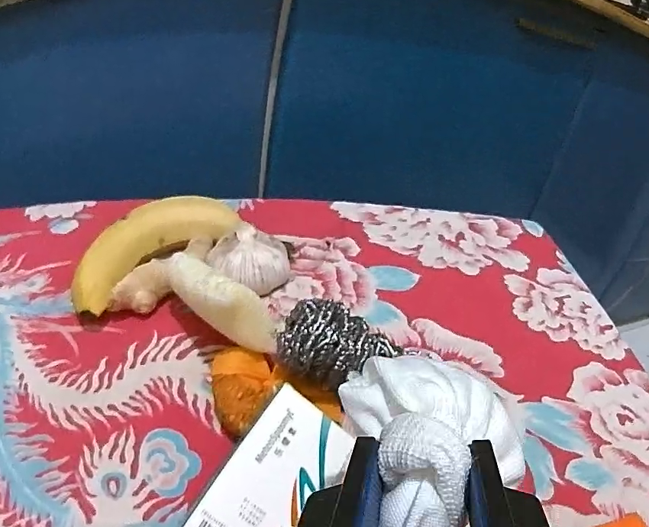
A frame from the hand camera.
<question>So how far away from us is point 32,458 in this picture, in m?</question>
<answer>0.196 meters from the camera.</answer>
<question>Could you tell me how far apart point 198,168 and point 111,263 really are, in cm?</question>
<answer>Estimated: 27.2 centimeters.</answer>
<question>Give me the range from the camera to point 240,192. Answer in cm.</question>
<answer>Roughly 57.2 centimeters from the viewpoint.</answer>
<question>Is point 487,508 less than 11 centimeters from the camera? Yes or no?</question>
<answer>yes</answer>
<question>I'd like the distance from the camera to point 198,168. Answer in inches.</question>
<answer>That's 21.0 inches.</answer>
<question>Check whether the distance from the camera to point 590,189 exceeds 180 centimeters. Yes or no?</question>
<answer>no</answer>
